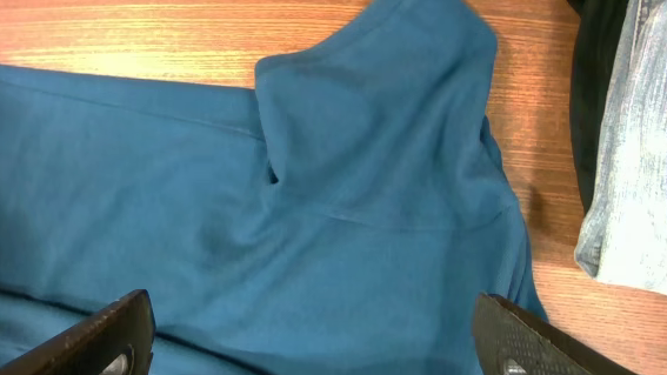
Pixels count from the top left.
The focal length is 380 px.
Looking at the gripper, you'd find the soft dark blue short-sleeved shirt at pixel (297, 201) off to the left in this shot.
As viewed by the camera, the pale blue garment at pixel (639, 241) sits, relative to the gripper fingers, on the right.
